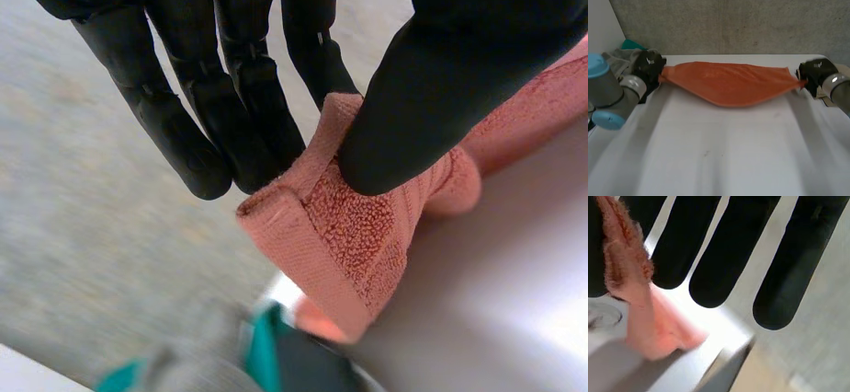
Q: Need depth of the spot at <687, 243> from the camera. Round it. Tell me briefly.
A: Estimated at 0.13 m.
Q: How distant is the spot at <698, 200> from the spot at <751, 364>? Round it. Tell me briefly.
A: approx 0.19 m
Q: Judging from the image, how far is the spot at <687, 243> from the spot at <674, 384>? Round it. Tell me briefly.
A: It's about 0.21 m.
Q: Is the spot at <714, 347> nearer than 0.6 m to the camera or not?
A: Yes.
Q: How much further away from here is the spot at <751, 364> than the spot at <698, 200>? Round it. Tell me briefly.
A: 0.17 m more distance.
Q: Would the spot at <770, 378> be more than 0.6 m from the camera in this shot?
A: No.
Q: What's the range from the camera to the spot at <686, 386>? Round it. Tell me briefly.
A: 0.33 m.
